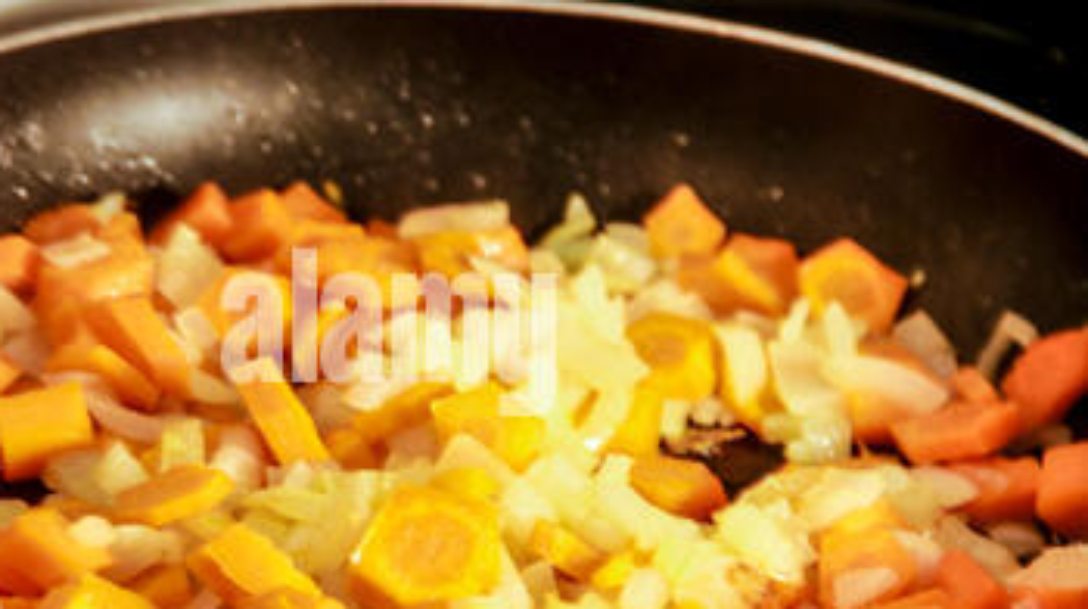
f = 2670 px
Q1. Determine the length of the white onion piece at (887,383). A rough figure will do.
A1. 21mm

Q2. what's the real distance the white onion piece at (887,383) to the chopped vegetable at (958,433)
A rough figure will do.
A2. 16mm

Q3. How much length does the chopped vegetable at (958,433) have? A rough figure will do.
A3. 21mm

